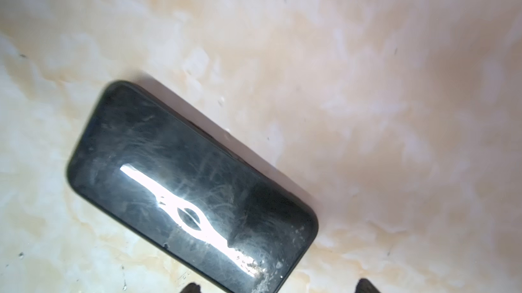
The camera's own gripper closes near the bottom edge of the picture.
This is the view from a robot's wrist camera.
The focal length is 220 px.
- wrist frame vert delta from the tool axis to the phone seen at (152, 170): up 2.7 centimeters
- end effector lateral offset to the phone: left 7.5 centimeters
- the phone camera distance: 13.3 centimeters
